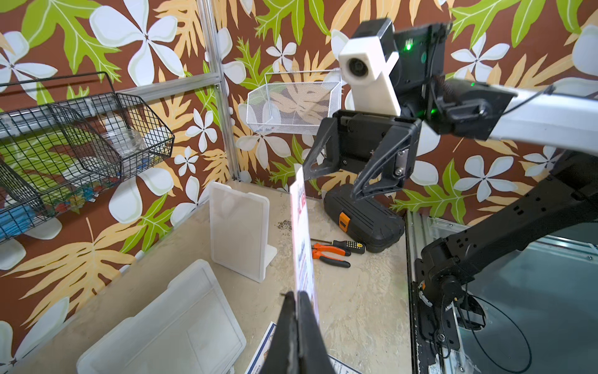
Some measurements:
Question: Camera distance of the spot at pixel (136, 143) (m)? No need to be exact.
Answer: 0.50 meters

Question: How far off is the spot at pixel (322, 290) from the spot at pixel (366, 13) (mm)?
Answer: 660 millimeters

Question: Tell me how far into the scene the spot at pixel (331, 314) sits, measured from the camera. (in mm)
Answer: 479 millimeters

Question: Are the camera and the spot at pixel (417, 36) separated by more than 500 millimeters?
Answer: No

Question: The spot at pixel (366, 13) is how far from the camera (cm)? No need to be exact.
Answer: 53 centimeters

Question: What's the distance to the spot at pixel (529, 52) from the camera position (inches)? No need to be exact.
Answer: 18 inches

